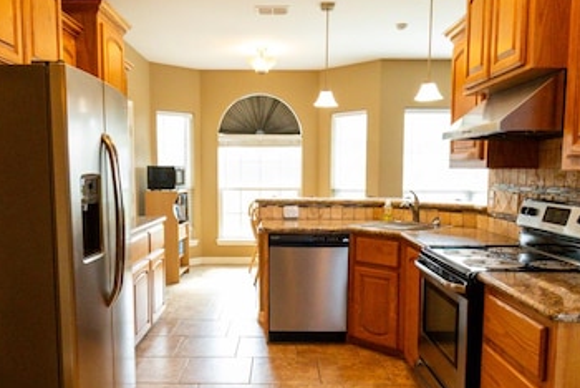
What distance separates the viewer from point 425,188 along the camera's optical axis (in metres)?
6.69

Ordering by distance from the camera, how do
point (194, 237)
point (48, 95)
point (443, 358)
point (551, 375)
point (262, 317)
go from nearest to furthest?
point (551, 375) → point (48, 95) → point (443, 358) → point (262, 317) → point (194, 237)

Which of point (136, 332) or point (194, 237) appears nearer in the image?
point (136, 332)

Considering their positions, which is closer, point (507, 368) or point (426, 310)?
point (507, 368)

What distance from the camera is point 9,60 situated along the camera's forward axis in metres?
2.35

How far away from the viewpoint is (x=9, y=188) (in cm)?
200

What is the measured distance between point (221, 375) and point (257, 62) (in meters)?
3.28

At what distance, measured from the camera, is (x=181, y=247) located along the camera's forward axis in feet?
21.3

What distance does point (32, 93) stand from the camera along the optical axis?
6.52 feet

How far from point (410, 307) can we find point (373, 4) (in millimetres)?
2502

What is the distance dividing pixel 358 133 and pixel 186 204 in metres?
2.43

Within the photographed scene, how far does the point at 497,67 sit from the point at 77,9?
107 inches

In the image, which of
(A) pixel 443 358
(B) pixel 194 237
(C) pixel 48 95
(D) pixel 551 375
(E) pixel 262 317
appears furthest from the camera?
(B) pixel 194 237

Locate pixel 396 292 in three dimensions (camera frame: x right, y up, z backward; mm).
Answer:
(731, -688, -3597)

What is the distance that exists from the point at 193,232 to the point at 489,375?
5558 mm

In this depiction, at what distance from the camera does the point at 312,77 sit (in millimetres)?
7245

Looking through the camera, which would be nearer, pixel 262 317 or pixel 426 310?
pixel 426 310

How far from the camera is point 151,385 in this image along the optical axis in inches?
124

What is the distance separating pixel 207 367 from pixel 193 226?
3910 millimetres

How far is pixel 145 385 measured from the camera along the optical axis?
315 centimetres

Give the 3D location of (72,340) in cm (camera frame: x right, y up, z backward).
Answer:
(-89, -60, -205)

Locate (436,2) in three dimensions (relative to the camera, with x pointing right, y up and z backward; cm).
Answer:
(118, 154, -441)

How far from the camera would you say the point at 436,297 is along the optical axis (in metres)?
2.71
